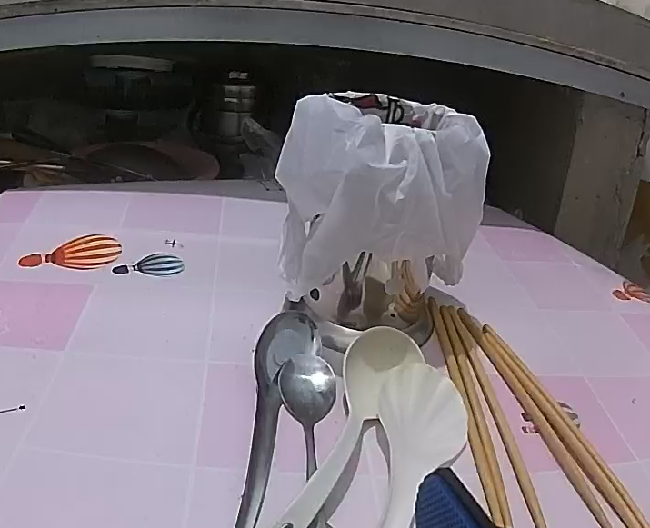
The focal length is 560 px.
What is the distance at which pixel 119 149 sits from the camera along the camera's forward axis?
2.650ft

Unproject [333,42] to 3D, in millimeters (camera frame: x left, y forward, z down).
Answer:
(-18, 572, -238)

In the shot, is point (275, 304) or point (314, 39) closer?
point (275, 304)

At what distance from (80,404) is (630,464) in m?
0.373

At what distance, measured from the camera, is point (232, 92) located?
96.8 centimetres

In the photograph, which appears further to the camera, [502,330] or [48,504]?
[502,330]

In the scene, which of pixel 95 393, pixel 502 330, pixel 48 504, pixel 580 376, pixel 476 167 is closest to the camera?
pixel 48 504

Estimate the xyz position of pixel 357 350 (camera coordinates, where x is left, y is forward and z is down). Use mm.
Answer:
(-22, 357, 55)

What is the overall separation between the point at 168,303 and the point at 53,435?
0.164 metres

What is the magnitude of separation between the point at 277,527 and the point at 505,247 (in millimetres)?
467

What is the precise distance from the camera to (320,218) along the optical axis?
13.72 inches

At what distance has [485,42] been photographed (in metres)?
0.579

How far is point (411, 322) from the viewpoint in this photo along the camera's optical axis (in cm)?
42.7

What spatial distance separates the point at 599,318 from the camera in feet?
1.680

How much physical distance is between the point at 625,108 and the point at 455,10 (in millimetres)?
302

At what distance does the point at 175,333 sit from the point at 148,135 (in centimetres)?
65.6

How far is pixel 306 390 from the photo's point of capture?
1.124 ft

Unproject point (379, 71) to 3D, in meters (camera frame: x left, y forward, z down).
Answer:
(-0.116, 1.022, -0.364)

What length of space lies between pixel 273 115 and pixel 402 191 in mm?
735

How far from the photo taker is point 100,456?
10.89 inches

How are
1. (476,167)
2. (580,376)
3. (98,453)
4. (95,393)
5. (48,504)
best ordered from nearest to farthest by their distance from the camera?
1. (48,504)
2. (98,453)
3. (95,393)
4. (476,167)
5. (580,376)

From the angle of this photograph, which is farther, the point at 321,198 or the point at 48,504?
the point at 321,198

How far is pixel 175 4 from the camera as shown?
0.491 metres
